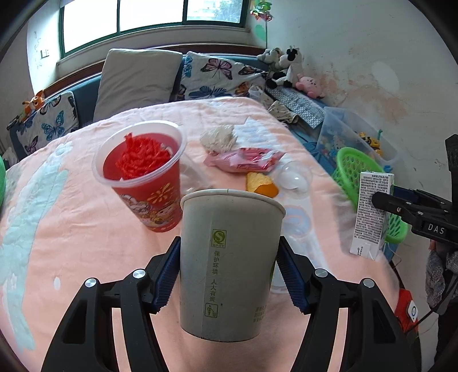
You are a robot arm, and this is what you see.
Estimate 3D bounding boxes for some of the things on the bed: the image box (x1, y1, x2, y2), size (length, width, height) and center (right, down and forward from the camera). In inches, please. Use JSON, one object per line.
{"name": "pink snack wrapper", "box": [204, 148, 285, 173], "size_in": [4.6, 2.2, 1.7], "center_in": [1.0, -1.4, 10.7]}

